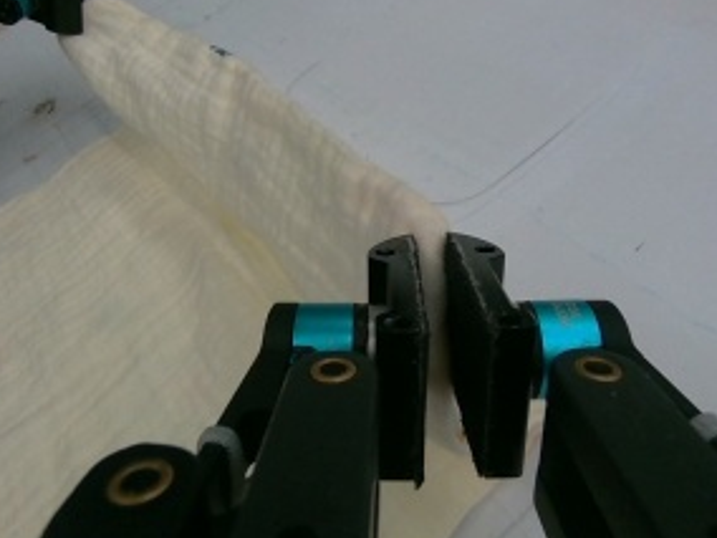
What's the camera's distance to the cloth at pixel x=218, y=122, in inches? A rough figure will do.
Roughly 8 in
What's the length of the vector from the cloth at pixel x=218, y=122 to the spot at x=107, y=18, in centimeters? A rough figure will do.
Roughly 10 cm
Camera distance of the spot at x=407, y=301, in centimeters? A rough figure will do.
Roughly 8 cm
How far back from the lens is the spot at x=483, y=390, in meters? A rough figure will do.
Roughly 0.08 m
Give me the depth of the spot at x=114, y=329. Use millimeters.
Roughly 234 mm
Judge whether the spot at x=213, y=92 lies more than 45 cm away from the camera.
No
